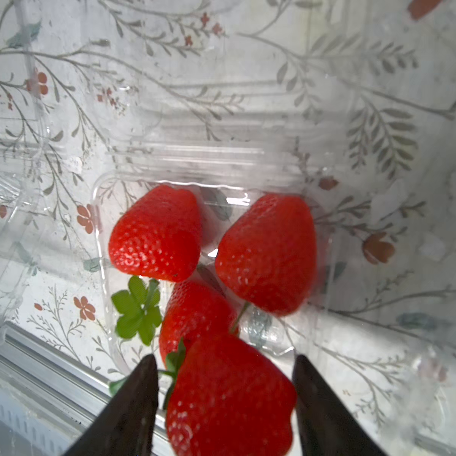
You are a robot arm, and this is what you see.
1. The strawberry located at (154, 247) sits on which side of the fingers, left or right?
The answer is left.
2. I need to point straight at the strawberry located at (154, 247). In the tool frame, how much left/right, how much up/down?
Move the gripper 3.0 cm left and 3.4 cm up.
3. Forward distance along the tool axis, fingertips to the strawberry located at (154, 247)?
Around 2.5 cm forward.
